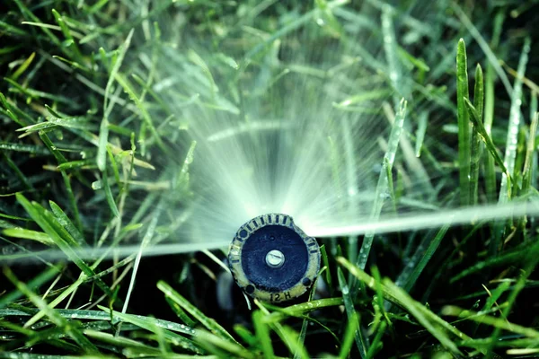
* **the sprinkler top ring distance from viewpoint:** 9.6 inches
* **farther one between the green grass blade at pixel (383, 185) and the spot at (135, 73):** the spot at (135, 73)
* **estimated depth of the spot at (315, 156):** 12.5 inches
